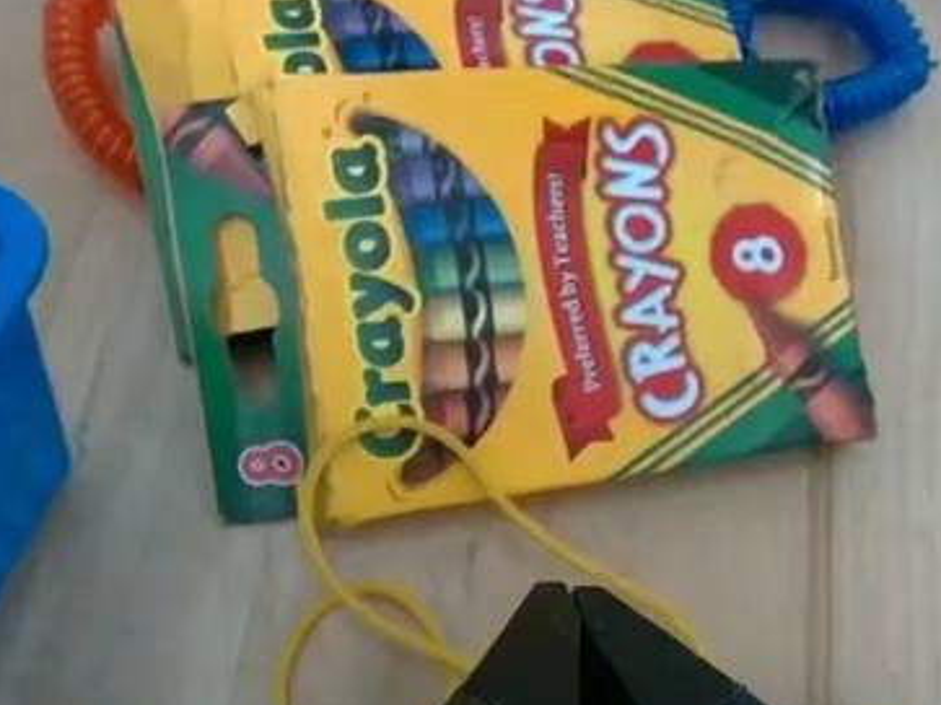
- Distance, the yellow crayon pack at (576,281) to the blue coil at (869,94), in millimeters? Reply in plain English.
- From the yellow crayon pack at (576,281) to the blue coil at (869,94) it is 92 millimeters.
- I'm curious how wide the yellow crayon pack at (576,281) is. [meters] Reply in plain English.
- Edge to edge, the yellow crayon pack at (576,281) spans 0.094 meters.
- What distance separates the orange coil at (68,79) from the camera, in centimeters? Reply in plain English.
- The orange coil at (68,79) sits 15.4 centimeters from the camera.
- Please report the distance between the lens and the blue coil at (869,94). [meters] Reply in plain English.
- From where the picture was taken, the blue coil at (869,94) is about 0.178 meters away.
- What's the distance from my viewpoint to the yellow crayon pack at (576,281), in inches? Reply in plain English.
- The camera sees the yellow crayon pack at (576,281) at a depth of 5.4 inches.
